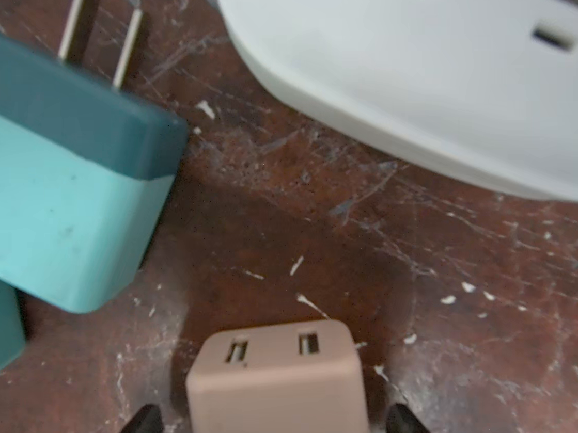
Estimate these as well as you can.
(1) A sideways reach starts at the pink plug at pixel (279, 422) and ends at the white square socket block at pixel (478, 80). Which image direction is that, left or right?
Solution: Right
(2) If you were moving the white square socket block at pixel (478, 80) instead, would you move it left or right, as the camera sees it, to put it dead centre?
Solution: Left
